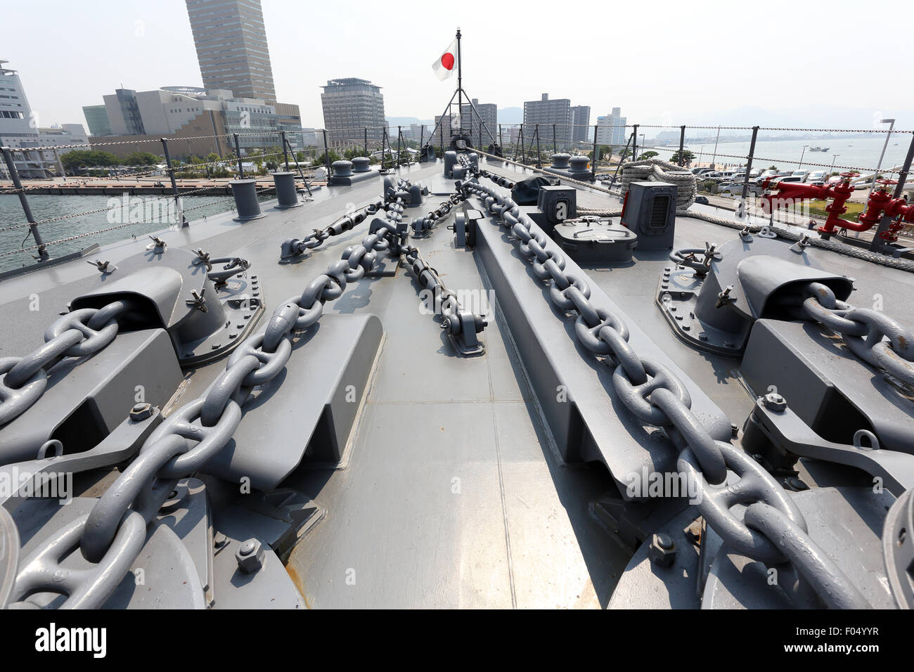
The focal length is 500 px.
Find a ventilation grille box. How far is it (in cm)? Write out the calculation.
Position in the image: (652, 214)
Edge pixels: (648, 182), (655, 249)
Apparent span = √((655 - 648)² + (249 - 182)²) = 67 px
Real span ≈ 62.6 cm
Depth = focal length · real span / apparent span = 500 · 62.6 / 67 = 467.2 cm
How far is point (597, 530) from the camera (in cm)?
220.0
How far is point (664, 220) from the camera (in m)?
4.65
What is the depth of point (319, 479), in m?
2.42
